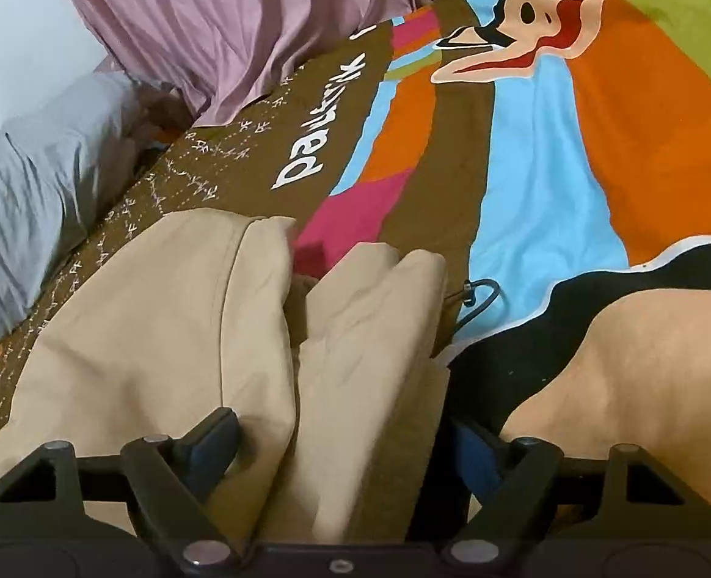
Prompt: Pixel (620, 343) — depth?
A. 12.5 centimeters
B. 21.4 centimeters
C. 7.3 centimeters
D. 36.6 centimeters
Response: A

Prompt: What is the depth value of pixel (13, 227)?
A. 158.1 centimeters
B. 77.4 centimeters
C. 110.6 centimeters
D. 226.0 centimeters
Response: B

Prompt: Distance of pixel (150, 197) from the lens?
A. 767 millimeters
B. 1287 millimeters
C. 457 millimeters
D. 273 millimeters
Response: A

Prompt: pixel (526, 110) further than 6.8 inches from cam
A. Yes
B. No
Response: A

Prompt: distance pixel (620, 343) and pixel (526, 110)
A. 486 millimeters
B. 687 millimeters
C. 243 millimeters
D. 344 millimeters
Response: C

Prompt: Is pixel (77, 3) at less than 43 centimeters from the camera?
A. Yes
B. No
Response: B

